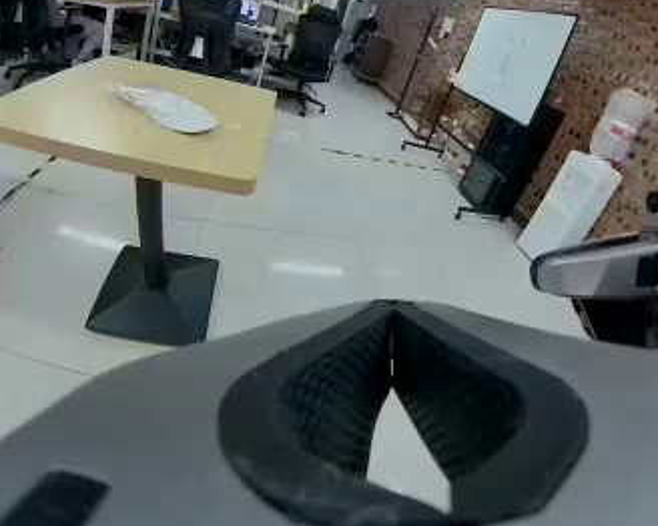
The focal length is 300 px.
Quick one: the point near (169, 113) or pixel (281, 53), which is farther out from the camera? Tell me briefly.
Probably pixel (281, 53).
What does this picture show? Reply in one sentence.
A tilted view from a gripper's camera shows an office with a shiny pale floor, a light wooden table with a white item on it, a whiteboard on a stand, a water dispenser by a brick wall, and desks and chairs in the background.
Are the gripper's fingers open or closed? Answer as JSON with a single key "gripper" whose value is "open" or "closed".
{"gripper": "closed"}
